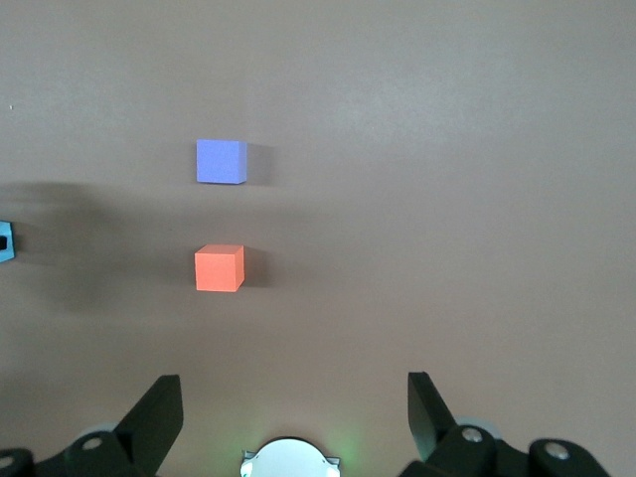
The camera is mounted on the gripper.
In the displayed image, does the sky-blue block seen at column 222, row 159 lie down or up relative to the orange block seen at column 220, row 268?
up
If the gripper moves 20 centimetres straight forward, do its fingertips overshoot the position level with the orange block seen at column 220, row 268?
no
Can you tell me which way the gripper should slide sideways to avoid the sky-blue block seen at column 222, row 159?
right
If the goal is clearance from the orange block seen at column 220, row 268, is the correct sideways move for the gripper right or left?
right
